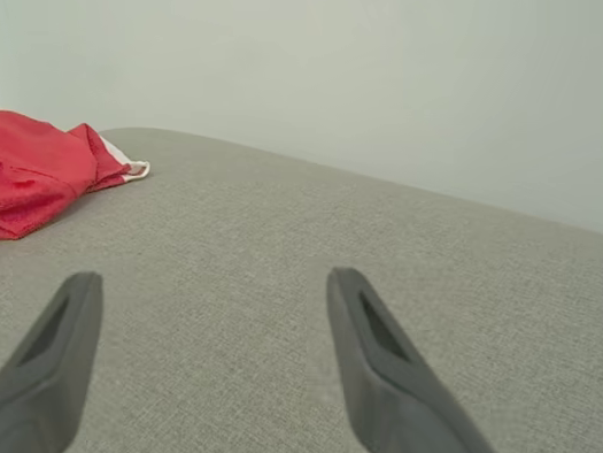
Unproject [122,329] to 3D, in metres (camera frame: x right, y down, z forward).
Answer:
(-0.094, 0.053, 0.283)

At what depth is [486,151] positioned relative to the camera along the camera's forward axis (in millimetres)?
575

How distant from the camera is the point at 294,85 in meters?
0.666

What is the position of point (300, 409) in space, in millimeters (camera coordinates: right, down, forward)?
(0, 79, 238)

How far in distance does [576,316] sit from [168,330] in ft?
0.673

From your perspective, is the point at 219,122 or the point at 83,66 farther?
the point at 83,66

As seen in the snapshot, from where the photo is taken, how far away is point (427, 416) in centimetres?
7.8

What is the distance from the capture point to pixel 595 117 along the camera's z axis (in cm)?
51.6

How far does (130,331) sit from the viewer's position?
0.281 m

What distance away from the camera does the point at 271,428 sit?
0.752 ft

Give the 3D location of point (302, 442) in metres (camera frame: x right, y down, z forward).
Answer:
(0.001, 0.087, 0.223)

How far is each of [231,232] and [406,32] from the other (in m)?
0.318

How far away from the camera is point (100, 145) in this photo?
49.9 centimetres

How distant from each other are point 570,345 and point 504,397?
0.052 meters

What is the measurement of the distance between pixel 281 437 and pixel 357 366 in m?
0.151

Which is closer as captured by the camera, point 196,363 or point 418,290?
point 196,363

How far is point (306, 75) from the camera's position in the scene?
2.140 ft

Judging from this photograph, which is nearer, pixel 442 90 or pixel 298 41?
pixel 442 90

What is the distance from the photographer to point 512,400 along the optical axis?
242mm

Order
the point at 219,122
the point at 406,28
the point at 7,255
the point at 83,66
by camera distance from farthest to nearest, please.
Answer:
the point at 83,66 → the point at 219,122 → the point at 406,28 → the point at 7,255

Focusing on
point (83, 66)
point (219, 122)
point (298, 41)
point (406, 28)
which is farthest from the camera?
point (83, 66)

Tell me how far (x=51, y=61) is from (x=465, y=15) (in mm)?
666

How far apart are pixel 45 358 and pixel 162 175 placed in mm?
396
